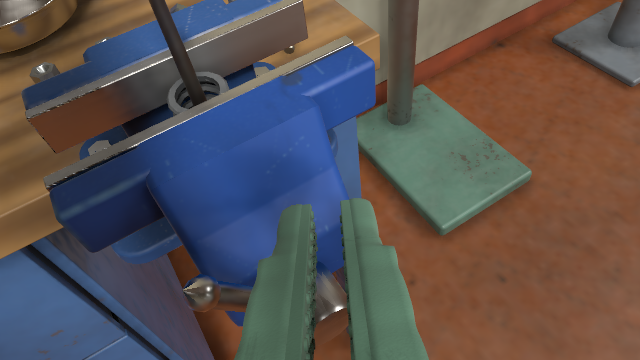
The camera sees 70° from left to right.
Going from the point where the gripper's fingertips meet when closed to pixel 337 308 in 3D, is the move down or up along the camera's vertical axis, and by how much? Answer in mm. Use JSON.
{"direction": "down", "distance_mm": 41}

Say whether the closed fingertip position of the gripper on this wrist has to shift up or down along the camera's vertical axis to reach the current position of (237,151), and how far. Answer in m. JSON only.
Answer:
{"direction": "up", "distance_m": 0.027}

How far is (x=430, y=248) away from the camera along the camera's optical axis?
49.43 inches

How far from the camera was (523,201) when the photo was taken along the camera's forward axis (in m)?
1.31

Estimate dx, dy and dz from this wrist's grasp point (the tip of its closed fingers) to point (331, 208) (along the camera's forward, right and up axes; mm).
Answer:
(42, 2, 2)

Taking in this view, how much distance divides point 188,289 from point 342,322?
87 mm

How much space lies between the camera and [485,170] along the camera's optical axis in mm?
1336

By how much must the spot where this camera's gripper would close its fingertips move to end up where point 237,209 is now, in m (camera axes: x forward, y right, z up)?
(0.022, -0.037, 0.003)

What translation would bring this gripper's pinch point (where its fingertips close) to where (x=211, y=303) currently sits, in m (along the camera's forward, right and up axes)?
(-0.016, -0.039, -0.026)

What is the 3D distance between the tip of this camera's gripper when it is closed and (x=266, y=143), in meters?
0.04

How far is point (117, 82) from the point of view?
21.2 cm

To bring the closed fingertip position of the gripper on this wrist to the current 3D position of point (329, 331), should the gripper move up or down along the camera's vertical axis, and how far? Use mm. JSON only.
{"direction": "down", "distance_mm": 54}

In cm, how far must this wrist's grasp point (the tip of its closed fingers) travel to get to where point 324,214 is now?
4.2

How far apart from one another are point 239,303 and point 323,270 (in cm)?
6.1

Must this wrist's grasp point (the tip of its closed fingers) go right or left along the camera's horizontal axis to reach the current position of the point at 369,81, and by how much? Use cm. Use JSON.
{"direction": "right", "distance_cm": 1.9}

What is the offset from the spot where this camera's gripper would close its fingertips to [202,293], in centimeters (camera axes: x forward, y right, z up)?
(-1.8, -4.1, -2.2)

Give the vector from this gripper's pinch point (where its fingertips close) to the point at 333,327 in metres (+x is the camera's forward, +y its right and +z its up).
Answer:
(0.041, 0.003, -0.052)

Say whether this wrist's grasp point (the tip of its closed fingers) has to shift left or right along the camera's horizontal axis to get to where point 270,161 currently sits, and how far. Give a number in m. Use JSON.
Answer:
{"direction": "left", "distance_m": 0.023}

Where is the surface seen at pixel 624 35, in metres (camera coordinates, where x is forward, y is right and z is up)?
(1.597, 1.065, 0.506)
